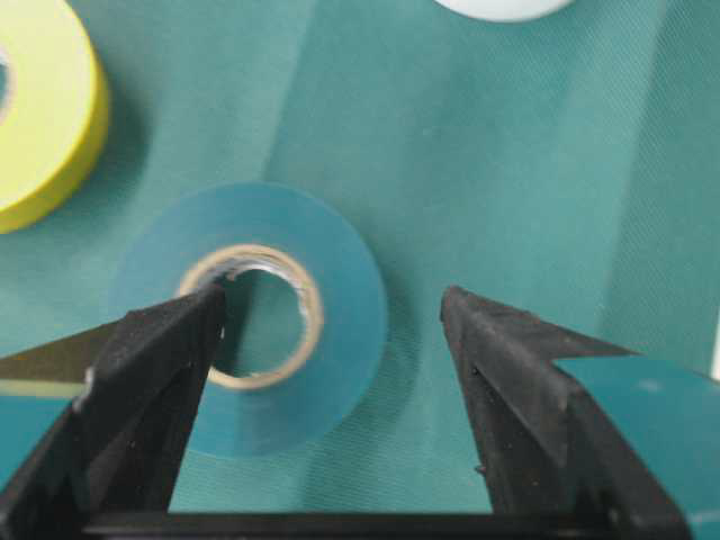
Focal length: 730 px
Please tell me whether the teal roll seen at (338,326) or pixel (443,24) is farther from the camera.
pixel (443,24)

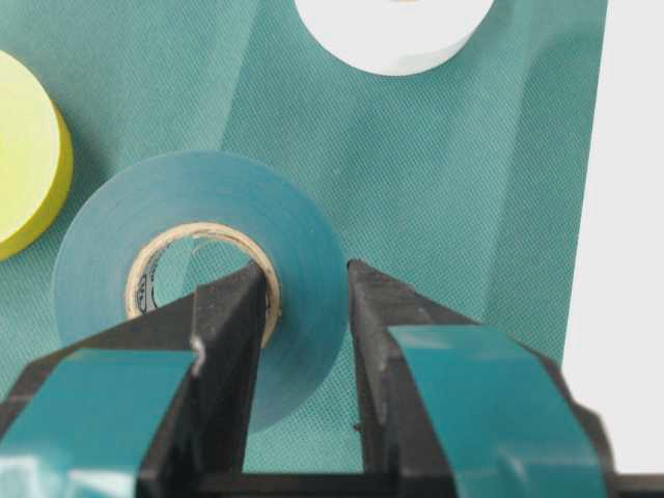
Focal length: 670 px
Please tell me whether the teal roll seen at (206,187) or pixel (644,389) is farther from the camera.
pixel (644,389)

